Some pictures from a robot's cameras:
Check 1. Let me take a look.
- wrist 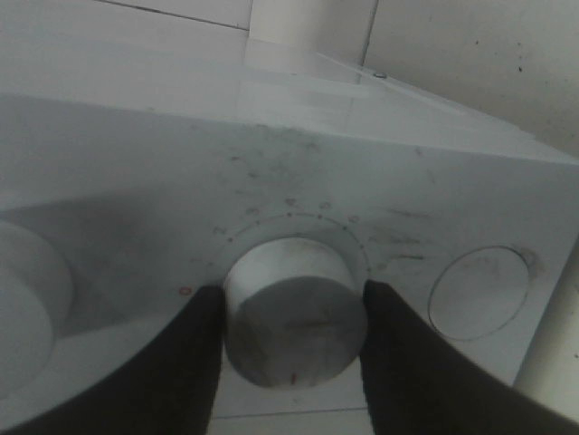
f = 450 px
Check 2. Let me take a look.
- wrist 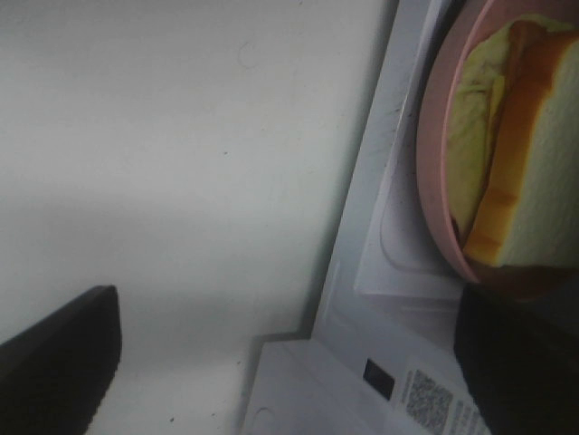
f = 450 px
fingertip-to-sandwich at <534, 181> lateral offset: right: 142 mm
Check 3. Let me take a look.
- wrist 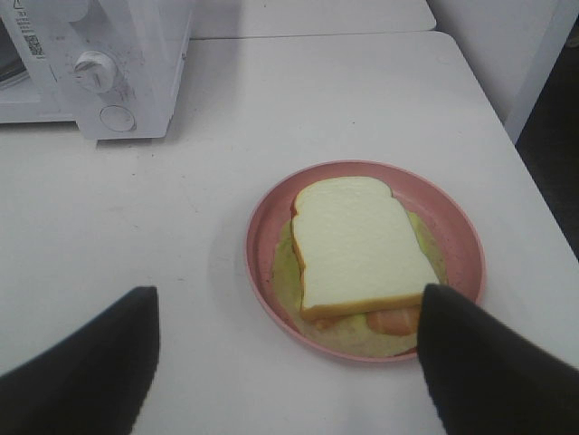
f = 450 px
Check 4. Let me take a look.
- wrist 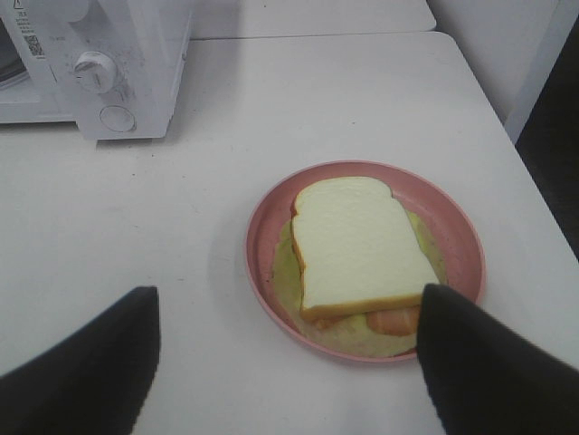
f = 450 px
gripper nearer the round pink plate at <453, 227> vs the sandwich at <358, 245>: the sandwich
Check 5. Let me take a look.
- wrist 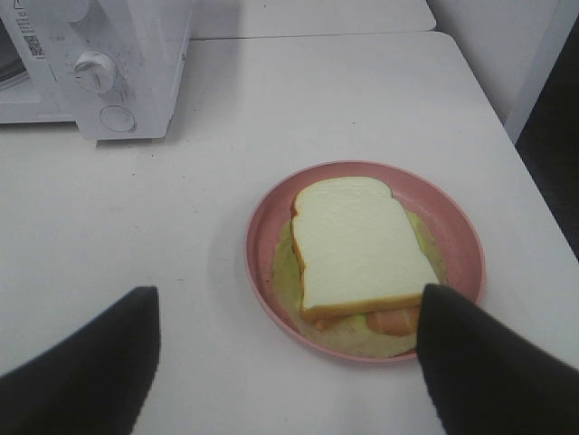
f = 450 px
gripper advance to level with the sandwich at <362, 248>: 232 mm
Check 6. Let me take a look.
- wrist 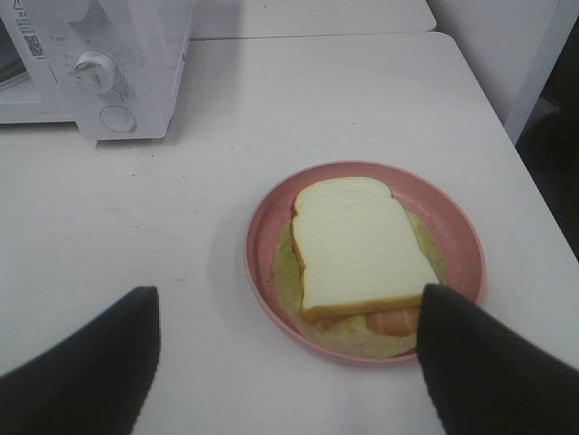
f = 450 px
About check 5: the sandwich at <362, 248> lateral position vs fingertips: right: 65 mm
